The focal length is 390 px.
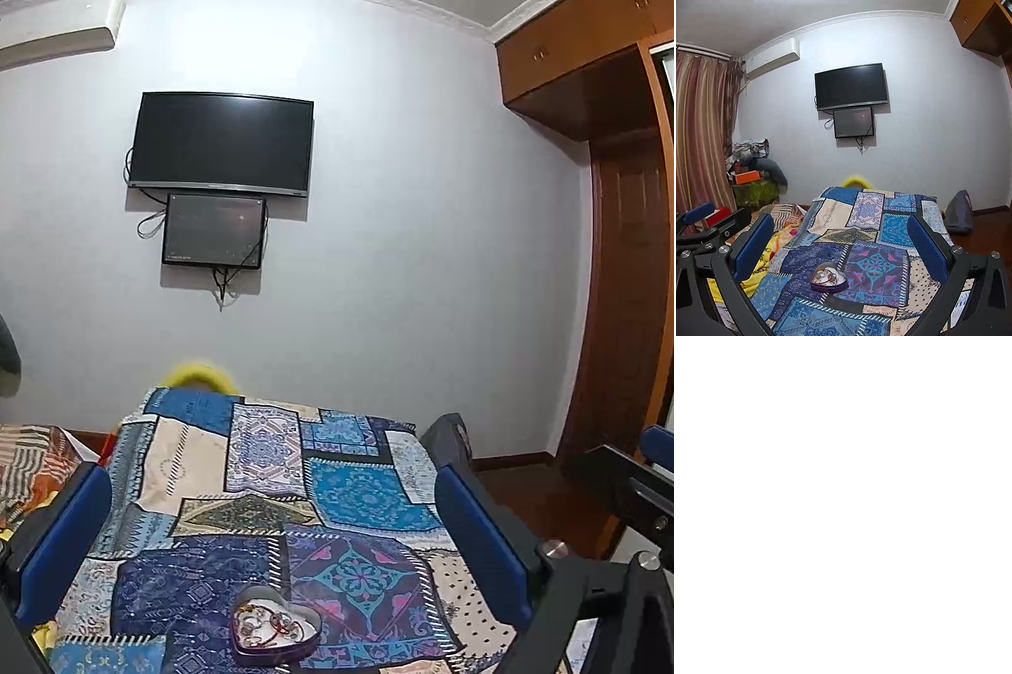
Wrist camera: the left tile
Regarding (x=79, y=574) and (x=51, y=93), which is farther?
(x=51, y=93)

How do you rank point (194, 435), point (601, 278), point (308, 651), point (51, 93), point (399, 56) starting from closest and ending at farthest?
point (308, 651) → point (194, 435) → point (51, 93) → point (399, 56) → point (601, 278)

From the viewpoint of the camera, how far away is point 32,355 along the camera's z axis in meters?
1.364

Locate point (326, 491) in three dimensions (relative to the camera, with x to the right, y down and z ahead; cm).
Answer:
(-1.6, 32.6, 78.1)

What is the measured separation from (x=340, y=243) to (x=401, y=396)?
2.539ft

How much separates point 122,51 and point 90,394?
5.424 feet

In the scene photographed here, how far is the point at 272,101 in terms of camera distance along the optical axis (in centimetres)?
141.5

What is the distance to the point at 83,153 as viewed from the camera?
1.299m

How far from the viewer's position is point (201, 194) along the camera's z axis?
141.1cm

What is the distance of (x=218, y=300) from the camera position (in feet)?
5.145

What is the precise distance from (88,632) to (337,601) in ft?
1.012

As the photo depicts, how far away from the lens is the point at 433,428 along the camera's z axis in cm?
184.4

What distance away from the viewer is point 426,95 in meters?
1.652

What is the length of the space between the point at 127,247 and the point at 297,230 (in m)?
0.722

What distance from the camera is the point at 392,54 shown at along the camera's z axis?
157.3 centimetres

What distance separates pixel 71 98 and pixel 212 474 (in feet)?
5.755

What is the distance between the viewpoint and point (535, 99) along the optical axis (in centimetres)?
158.3

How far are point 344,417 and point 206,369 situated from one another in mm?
796

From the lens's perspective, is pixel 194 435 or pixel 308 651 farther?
pixel 194 435

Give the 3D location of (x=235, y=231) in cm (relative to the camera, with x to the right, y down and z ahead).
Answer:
(-39.0, -42.3, 146.4)

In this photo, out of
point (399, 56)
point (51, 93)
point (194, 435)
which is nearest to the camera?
point (194, 435)

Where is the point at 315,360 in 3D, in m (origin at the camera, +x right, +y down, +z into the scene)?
(-0.092, 0.103, 1.718)

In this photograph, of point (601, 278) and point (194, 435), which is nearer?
point (194, 435)
